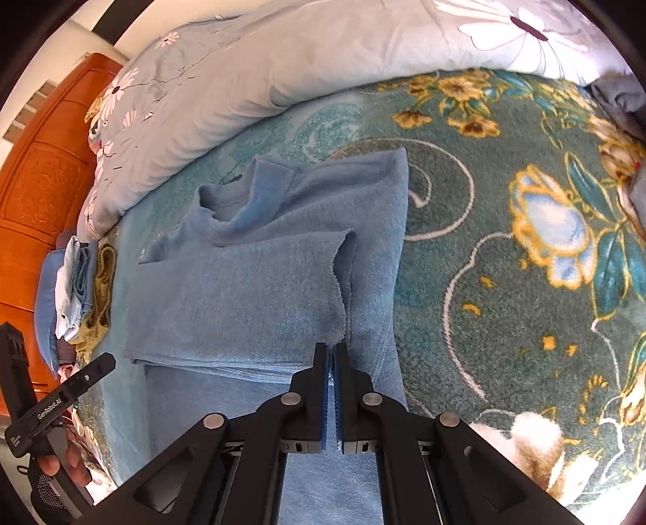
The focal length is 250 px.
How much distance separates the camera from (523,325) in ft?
0.366

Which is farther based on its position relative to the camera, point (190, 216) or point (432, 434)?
point (190, 216)

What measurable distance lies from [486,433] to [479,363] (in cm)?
4.6

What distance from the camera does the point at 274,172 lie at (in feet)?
0.600

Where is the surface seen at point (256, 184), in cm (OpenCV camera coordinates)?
(-5.7, -7.9, 18.1)

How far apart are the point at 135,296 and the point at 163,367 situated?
3.58 inches

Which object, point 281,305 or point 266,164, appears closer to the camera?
point 281,305

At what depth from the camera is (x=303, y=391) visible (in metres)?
0.086

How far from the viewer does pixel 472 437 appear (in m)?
0.054

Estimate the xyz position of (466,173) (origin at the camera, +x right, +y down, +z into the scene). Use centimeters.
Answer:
(10.0, -7.9, 14.5)

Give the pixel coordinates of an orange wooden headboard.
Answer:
[40, 194]

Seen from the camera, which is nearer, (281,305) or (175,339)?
(281,305)

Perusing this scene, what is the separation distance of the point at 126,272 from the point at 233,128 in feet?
0.995

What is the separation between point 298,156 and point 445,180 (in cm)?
13.6

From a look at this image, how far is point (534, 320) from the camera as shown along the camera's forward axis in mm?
108

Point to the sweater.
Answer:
[250,283]

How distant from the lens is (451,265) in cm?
13.9

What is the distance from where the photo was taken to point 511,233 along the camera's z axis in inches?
4.92

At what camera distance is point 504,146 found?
5.32 inches
